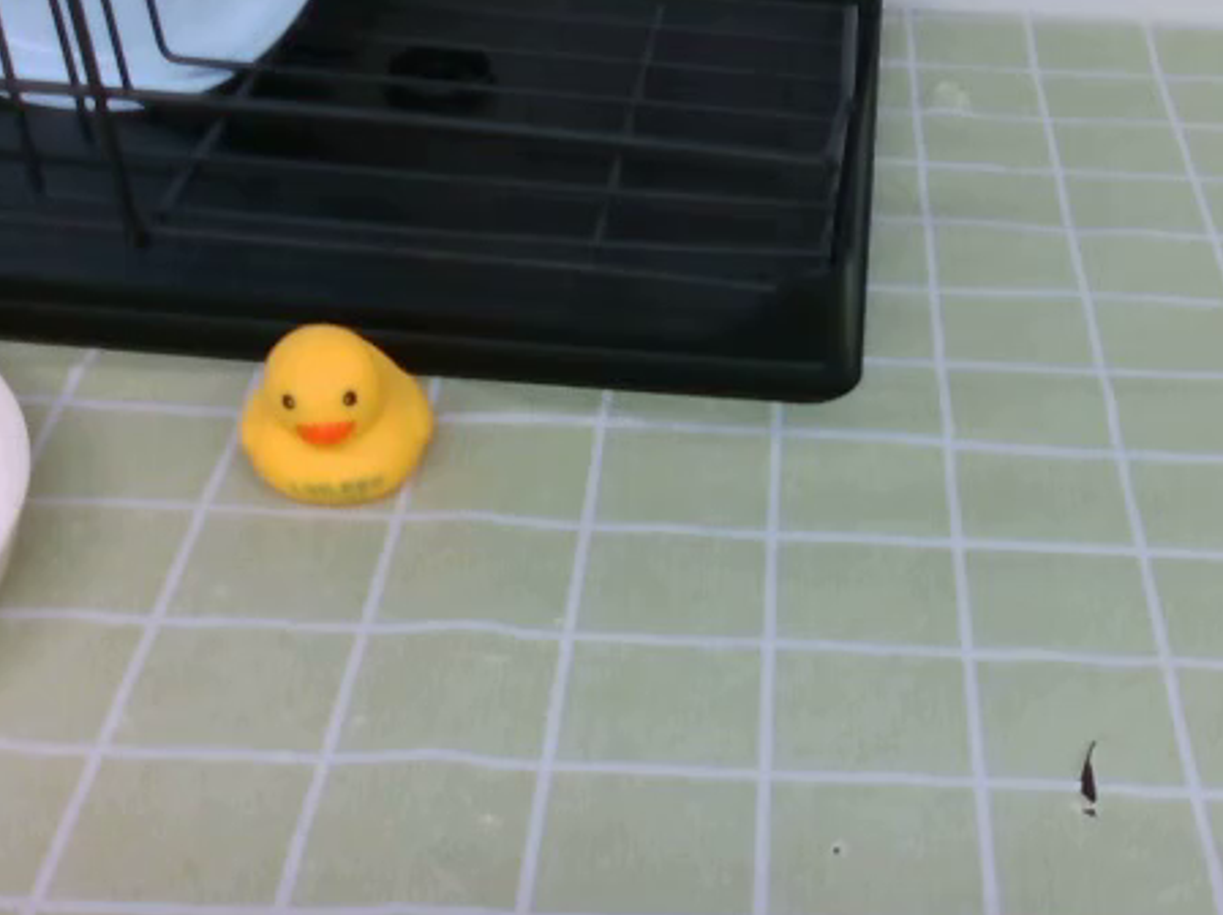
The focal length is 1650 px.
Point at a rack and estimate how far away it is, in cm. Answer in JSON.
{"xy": [562, 151], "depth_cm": 53.4}
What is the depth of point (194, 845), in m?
0.357
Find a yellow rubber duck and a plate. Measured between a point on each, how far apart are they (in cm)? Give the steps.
Yellow rubber duck: at (339, 423), depth ~ 41.6 cm
Plate: at (230, 1), depth ~ 51.8 cm
Gap across the image ~ 15.0 cm
Depth gap = 51.8 - 41.6 = 10.2 cm
Total distance = sqrt(gap across the image**2 + depth gap**2) = sqrt(15.0**2 + 10.2**2) = 18.1 cm
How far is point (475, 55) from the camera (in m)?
0.581
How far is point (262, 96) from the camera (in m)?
0.537
